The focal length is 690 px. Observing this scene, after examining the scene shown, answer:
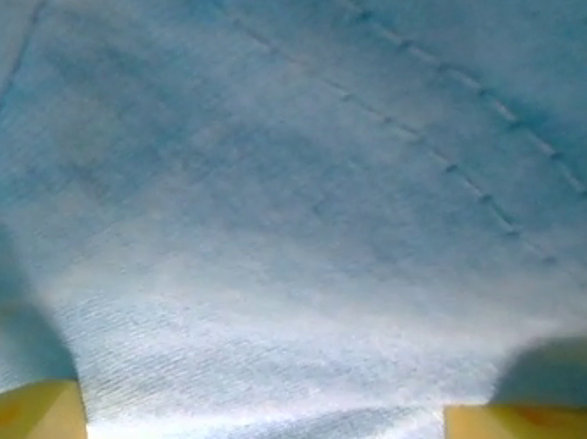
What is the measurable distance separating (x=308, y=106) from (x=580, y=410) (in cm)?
4.9

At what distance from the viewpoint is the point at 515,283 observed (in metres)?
0.07

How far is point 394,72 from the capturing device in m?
0.06

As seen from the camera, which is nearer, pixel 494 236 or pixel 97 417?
pixel 494 236

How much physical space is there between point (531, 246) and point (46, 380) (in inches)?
2.40

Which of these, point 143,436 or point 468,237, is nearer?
point 468,237

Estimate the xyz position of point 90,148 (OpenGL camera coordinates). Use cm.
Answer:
(-2.1, 0.7, -7.1)

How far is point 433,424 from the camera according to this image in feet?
0.31

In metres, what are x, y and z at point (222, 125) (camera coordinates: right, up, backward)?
(-0.007, 0.009, -0.068)

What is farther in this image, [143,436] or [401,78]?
[143,436]

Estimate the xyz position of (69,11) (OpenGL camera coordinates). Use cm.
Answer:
(-2.1, 2.0, -6.3)

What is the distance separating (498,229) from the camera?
0.07 m

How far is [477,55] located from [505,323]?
3.0 centimetres

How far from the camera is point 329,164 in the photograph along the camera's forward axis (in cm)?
6.9

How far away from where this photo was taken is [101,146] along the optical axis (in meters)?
0.07

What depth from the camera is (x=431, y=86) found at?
0.06 metres

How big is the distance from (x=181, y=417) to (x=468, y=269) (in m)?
0.04

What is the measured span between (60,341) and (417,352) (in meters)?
0.04

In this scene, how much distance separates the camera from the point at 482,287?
2.87 inches

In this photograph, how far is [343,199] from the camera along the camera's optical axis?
0.07m
